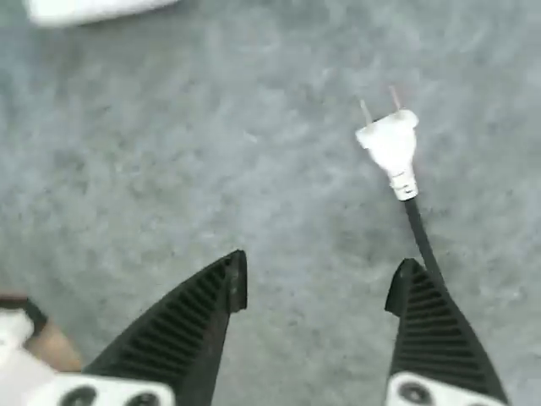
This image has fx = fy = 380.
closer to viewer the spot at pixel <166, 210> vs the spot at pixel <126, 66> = spot at pixel <126, 66>
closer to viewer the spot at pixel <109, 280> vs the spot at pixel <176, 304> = spot at pixel <176, 304>
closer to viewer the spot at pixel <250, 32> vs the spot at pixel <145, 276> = spot at pixel <250, 32>
